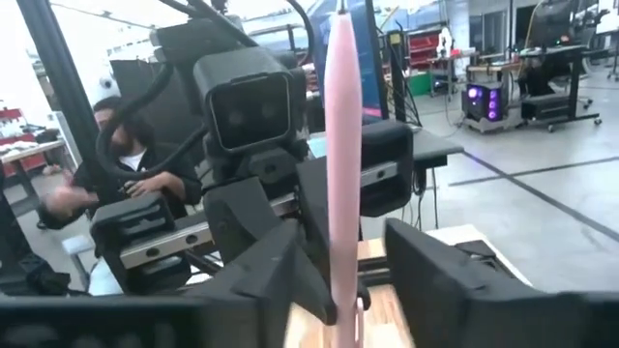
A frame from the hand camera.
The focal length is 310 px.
camera range to the spot at pixel (569, 114) (m): 4.02
viewer distance to the spot at pixel (97, 132) (m): 0.55
Euclidean the spot at pixel (146, 264)–the spot at pixel (486, 71) (m): 5.30
the spot at pixel (146, 264) z distance from camera (m): 0.17
real distance the spot at pixel (97, 132) to the spot at pixel (319, 294) (m): 0.59
far object the spot at pixel (407, 135) vs the spot at pixel (383, 295): spot at pixel (383, 295)
depth reading for the spot at pixel (486, 71) (m): 4.50
